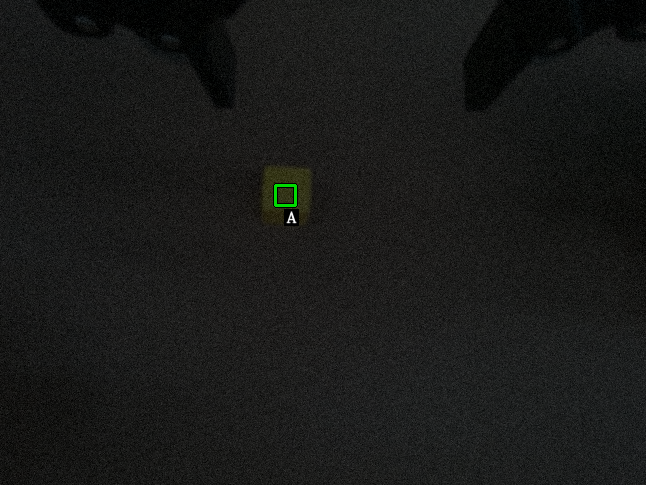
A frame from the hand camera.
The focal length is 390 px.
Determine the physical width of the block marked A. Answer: 5.1 centimeters.
